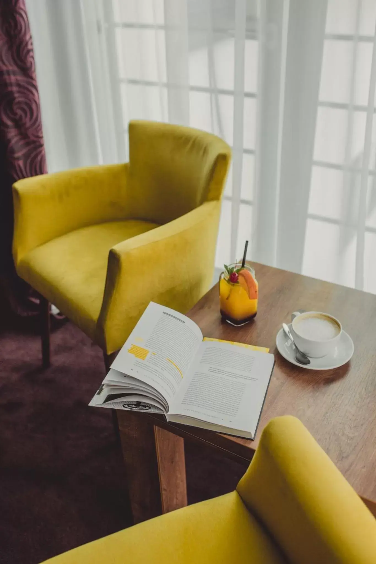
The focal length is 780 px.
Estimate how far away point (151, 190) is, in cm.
219.1
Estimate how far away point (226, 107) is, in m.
2.173
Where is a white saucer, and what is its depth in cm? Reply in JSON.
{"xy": [318, 362], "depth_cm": 150.9}
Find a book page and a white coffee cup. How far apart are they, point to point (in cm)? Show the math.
Book page: pixel (159, 349), depth ≈ 149.3 cm
White coffee cup: pixel (316, 333), depth ≈ 150.6 cm
Difference across the image ≈ 30.2 cm
Depth difference = 150.6 - 149.3 = 1.3 cm
Straight-line distance = √(difference across the image² + depth difference²) = √(30.2² + 1.3²) = 30.2 cm
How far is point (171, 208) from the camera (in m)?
2.158
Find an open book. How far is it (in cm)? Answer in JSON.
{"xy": [187, 376], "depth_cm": 147.6}
